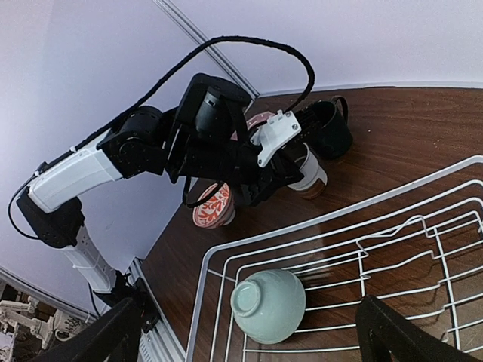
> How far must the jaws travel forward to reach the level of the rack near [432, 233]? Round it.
~16cm
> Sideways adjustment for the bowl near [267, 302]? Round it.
Right: 3cm
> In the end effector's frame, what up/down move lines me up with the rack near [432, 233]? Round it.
Down: 9cm
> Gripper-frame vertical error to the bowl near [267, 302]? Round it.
Down: 18cm
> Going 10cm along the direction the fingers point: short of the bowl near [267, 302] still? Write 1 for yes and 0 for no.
1
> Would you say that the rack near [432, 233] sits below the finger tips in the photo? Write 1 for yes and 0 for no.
0
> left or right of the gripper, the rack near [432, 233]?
Right
